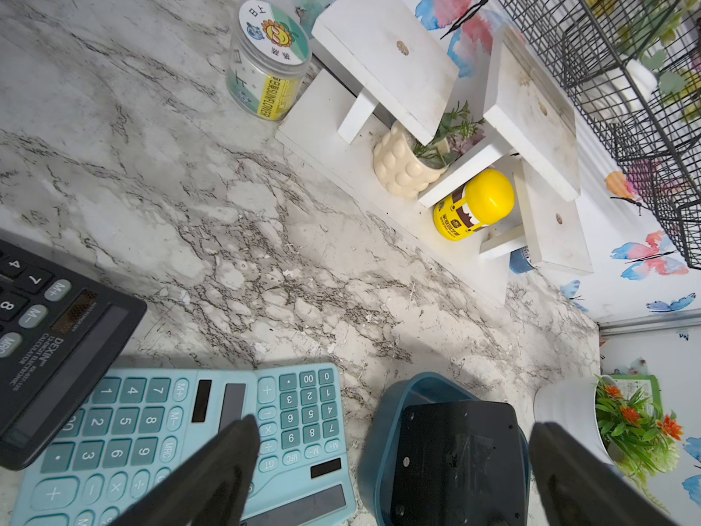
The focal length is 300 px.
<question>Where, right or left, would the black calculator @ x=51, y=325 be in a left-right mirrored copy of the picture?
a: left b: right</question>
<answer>b</answer>
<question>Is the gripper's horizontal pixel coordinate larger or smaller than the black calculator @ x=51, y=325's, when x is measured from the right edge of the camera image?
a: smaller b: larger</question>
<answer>a</answer>
